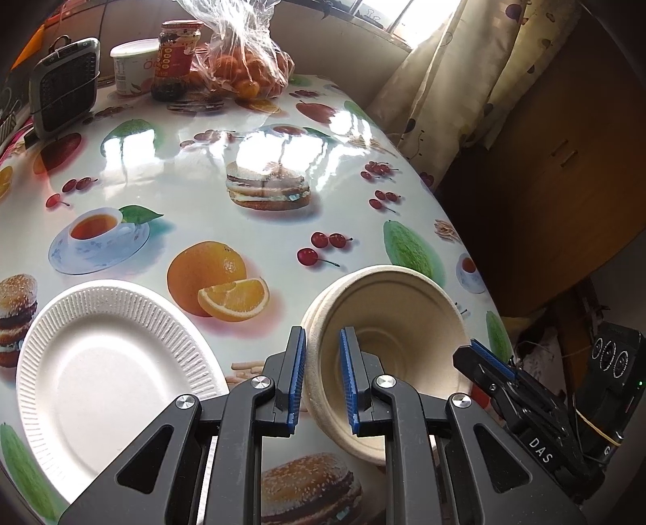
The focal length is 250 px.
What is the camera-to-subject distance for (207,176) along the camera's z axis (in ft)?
0.733

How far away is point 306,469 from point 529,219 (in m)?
1.009

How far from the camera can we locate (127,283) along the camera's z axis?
13.0 centimetres

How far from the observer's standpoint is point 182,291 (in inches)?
6.43

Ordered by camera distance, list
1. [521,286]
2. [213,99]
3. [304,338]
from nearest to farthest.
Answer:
[304,338] < [213,99] < [521,286]

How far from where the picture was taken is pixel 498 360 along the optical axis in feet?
0.480

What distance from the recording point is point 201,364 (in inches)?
4.90

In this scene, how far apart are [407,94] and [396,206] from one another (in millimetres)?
517

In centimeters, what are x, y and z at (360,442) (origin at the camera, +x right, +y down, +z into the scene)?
(2.2, 9.4, 11.1)

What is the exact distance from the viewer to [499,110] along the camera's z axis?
1.955 ft

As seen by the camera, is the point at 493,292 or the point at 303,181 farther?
the point at 493,292

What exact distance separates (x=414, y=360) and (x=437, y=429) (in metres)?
0.119

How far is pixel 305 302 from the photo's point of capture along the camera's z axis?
0.203 metres

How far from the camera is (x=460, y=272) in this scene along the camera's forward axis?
12.32 inches

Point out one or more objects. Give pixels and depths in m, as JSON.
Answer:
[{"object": "table", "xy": [250, 133], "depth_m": 0.287}]

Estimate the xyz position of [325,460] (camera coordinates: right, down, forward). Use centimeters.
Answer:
(0.3, 14.0, 14.4)

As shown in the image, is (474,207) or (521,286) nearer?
(521,286)

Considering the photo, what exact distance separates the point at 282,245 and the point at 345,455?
18.6 centimetres
